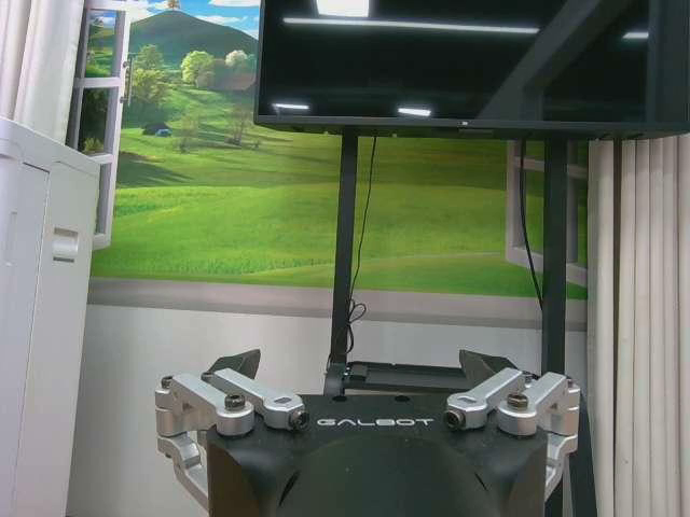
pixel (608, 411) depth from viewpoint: 95.9 centimetres
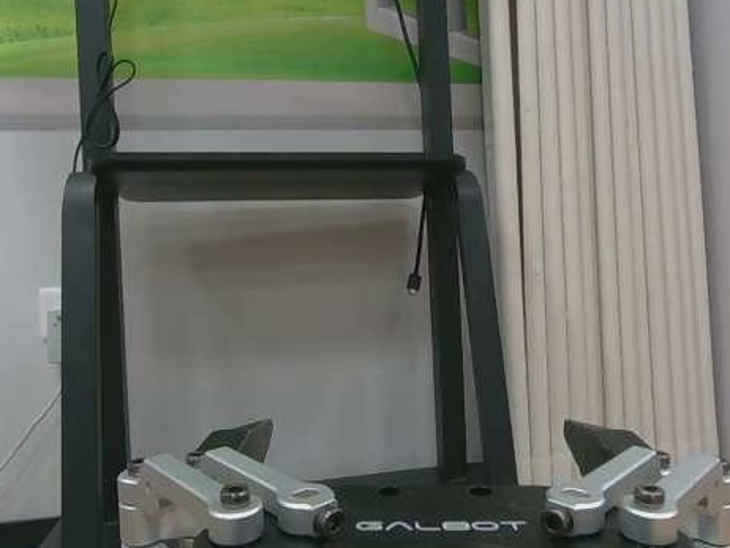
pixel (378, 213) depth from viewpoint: 111.1 centimetres
